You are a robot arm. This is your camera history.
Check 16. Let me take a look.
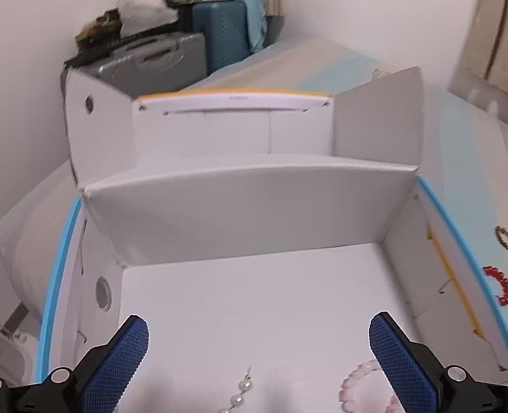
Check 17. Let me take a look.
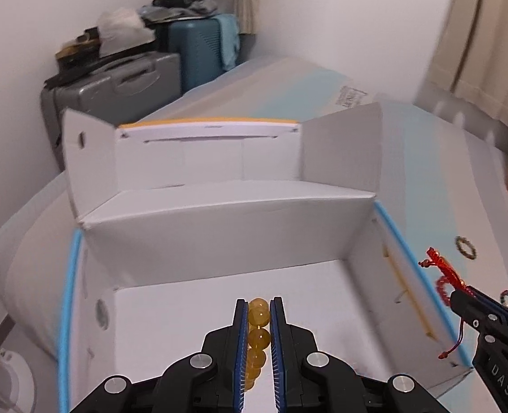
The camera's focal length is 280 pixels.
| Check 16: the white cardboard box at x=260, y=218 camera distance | 27.4 cm |
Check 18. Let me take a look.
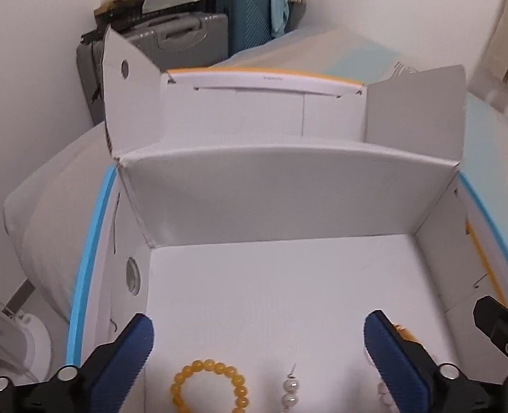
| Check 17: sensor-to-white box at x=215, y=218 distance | 27.9 cm |
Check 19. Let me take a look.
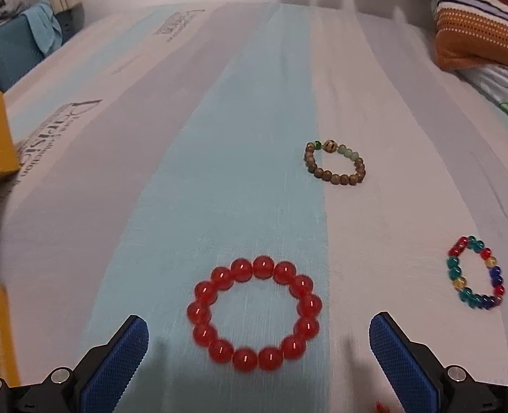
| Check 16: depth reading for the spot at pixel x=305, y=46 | 101.4 cm |
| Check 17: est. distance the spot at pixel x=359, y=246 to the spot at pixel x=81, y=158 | 36.3 cm |
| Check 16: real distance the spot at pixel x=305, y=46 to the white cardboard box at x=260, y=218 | 103.4 cm |
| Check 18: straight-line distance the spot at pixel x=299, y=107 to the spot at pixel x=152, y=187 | 29.8 cm |
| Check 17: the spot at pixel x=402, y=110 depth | 99.3 cm |
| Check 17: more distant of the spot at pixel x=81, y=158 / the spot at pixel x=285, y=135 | the spot at pixel x=285, y=135 |
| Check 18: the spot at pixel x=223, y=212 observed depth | 25.8 cm |
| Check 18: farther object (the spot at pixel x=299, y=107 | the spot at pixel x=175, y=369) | the spot at pixel x=299, y=107 |
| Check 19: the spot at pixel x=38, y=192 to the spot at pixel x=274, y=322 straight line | 26.9 cm |
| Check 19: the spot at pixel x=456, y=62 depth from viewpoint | 49.1 cm |
